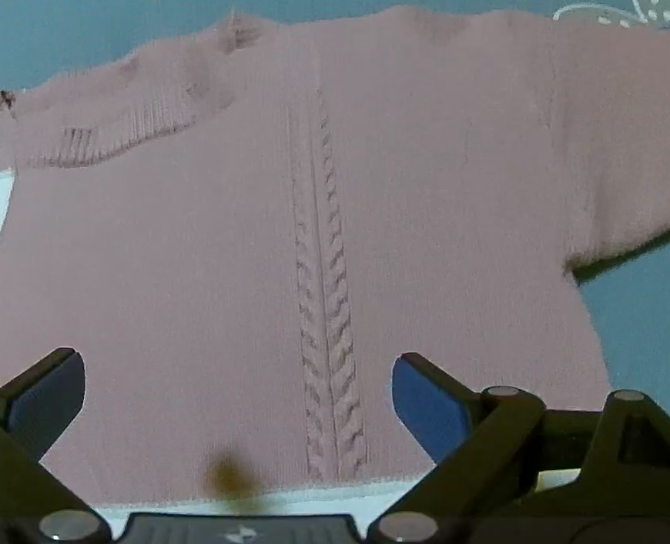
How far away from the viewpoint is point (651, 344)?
20.2 centimetres

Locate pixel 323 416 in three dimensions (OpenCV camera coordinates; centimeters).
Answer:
(-0.3, 5.3, 20.7)

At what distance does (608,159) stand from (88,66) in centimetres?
33.1

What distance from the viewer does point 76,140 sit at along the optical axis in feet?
1.000

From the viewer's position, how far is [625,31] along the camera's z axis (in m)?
0.283

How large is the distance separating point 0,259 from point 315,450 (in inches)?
7.88

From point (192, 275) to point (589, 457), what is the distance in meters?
0.203

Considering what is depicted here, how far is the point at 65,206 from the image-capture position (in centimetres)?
28.3

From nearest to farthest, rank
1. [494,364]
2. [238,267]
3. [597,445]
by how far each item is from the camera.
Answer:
[597,445]
[494,364]
[238,267]

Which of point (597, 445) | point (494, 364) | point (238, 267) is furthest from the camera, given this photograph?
point (238, 267)

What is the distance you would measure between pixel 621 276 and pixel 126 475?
21.4 cm

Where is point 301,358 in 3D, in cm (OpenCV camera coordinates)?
(-1.3, 3.4, 22.0)

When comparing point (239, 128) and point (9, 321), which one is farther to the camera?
point (239, 128)

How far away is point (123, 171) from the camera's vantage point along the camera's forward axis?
28.8 centimetres

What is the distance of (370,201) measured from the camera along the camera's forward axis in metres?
0.250

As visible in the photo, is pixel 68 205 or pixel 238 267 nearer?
pixel 238 267

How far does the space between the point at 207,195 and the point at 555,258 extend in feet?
0.530

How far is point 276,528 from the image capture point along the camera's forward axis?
0.059 meters

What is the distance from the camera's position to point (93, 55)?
0.360 m

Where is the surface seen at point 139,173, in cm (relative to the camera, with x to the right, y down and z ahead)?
(-10.2, -5.1, 28.5)

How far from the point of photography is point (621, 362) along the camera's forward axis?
0.661ft

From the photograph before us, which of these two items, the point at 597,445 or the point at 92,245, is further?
the point at 92,245

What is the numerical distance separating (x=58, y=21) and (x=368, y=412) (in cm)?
40.2
